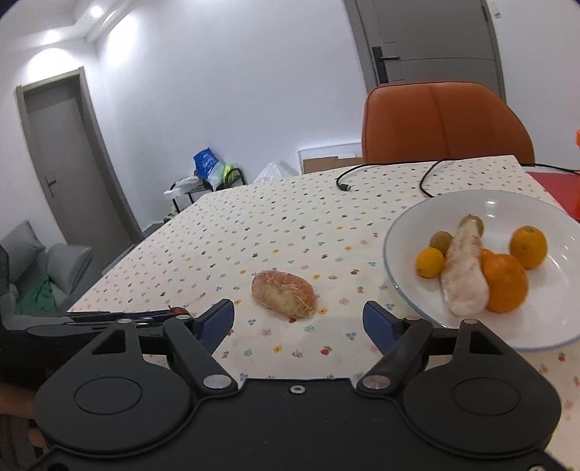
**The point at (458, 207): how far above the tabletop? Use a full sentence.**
Relative to the tabletop, the height of the point at (458, 207) is 2.8 centimeters.

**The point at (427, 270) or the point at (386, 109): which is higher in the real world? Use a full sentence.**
Of the point at (427, 270) and the point at (386, 109), the point at (386, 109) is higher.

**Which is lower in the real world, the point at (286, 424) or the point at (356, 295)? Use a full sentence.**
Of the point at (286, 424) and the point at (356, 295), the point at (356, 295) is lower.

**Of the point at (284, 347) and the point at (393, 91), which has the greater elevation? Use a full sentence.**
The one that's higher is the point at (393, 91).

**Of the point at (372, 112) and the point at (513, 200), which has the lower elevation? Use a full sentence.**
Of the point at (372, 112) and the point at (513, 200), the point at (513, 200) is lower.

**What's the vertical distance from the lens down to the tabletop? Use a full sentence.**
The camera is 15.9 centimeters above the tabletop.

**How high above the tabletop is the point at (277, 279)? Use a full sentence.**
Relative to the tabletop, the height of the point at (277, 279) is 1.8 centimeters.

